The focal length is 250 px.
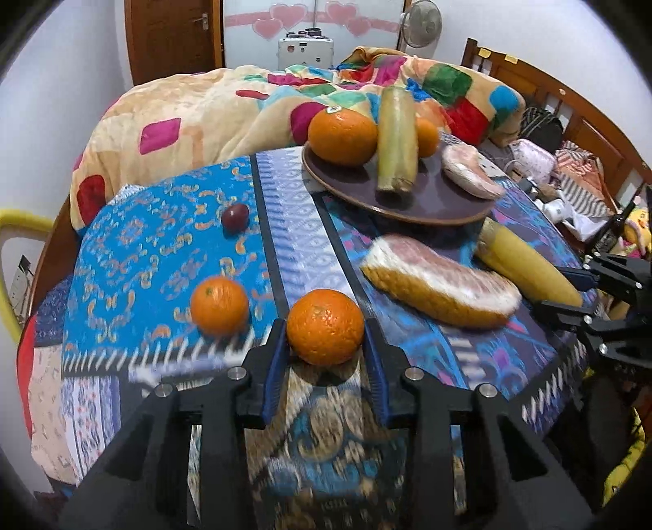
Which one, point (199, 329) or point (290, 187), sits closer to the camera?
point (199, 329)

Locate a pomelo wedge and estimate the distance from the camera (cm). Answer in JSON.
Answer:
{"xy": [469, 171], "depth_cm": 19.9}

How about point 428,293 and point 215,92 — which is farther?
point 215,92

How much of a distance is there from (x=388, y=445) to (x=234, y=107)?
55.2 cm

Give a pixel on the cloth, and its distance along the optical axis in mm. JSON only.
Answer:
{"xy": [326, 449], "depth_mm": 94}

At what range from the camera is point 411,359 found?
0.407 feet

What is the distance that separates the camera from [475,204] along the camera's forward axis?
19.3 centimetres

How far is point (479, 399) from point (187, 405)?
9.1cm

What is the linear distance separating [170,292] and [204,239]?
0.049 meters

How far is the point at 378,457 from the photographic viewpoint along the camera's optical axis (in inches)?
3.56

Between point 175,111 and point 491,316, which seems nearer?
point 491,316

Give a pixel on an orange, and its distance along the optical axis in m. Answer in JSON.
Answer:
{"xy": [325, 326], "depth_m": 0.102}

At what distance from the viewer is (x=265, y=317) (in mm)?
139

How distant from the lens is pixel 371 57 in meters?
0.781

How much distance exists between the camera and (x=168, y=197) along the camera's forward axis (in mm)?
204

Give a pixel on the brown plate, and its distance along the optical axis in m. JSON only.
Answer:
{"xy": [408, 204], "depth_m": 0.198}

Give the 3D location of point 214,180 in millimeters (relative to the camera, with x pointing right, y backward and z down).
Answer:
(-112, -221, -82)

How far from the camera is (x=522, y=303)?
14.7 cm

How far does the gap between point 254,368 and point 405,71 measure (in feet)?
2.945

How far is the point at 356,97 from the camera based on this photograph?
48.1cm

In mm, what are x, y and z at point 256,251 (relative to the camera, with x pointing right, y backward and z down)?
(-49, -170, -8)
